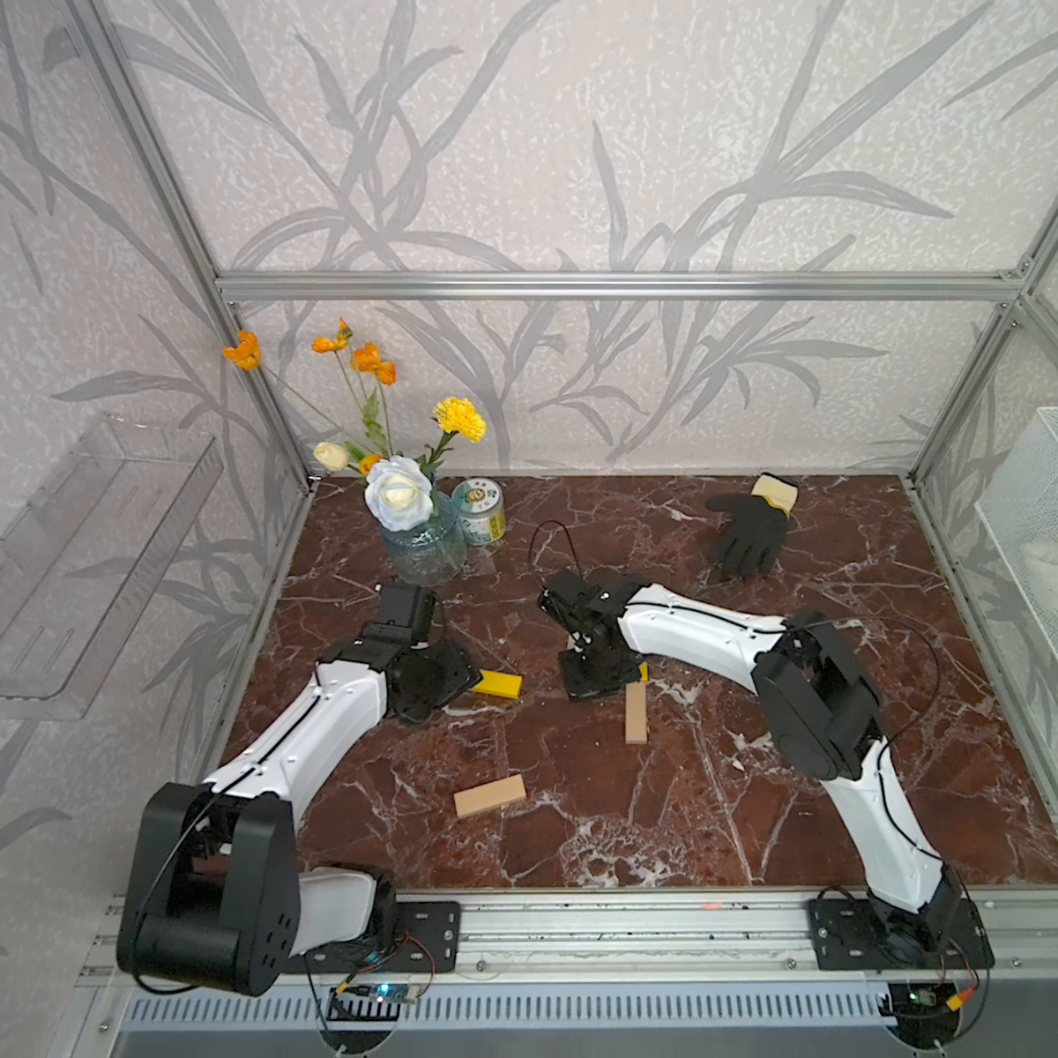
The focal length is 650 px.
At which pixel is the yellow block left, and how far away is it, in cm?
(499, 684), 95.1 cm
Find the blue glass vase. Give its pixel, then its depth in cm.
(419, 557), 108.8 cm
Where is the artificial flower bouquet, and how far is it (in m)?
(400, 495), 0.756 m
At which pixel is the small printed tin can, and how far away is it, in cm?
(479, 503), 107.7 cm
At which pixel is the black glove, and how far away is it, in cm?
(751, 528), 115.7 cm
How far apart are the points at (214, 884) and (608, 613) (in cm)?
40.7
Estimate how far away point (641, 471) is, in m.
1.259
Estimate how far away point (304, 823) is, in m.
0.838
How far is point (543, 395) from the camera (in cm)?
114.2
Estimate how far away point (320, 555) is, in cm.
112.1
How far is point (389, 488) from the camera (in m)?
0.758
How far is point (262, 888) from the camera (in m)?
0.415
